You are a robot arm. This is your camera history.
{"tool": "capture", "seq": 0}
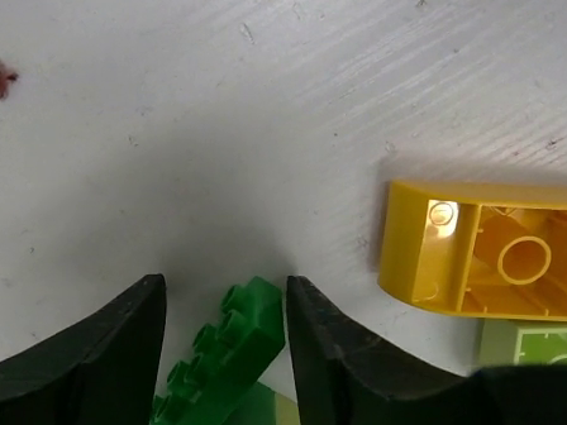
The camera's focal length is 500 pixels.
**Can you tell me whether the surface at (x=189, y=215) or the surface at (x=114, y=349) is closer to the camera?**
surface at (x=114, y=349)

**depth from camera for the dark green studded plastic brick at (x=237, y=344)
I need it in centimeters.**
12.7

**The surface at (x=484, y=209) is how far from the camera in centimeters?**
12.8

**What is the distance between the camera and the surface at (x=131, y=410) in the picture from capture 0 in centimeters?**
10.9

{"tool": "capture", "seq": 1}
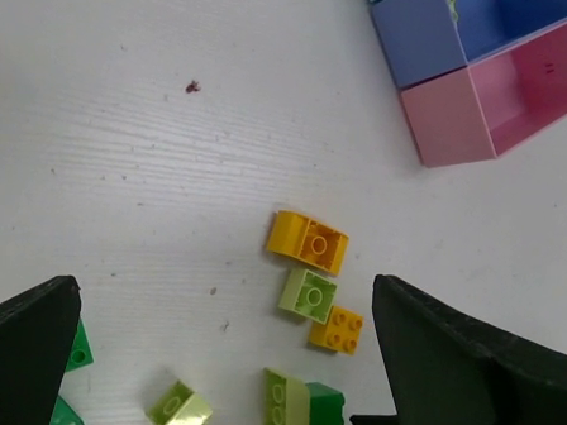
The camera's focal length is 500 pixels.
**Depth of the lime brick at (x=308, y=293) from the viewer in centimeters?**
35.7

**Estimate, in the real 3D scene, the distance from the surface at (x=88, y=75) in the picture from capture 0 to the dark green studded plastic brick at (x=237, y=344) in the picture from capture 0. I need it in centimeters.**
8.2

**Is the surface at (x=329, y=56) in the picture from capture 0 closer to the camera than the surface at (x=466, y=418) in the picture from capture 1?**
nope

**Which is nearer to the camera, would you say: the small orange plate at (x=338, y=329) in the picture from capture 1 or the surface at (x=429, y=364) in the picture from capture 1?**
surface at (x=429, y=364) in the picture from capture 1

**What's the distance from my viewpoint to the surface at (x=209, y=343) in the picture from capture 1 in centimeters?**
33.9

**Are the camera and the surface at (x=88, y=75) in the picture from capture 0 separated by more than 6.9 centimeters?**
yep

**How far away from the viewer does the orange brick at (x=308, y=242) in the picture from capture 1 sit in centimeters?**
36.1

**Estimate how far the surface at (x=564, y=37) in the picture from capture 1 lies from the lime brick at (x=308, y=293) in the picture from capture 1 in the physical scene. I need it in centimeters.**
34.0

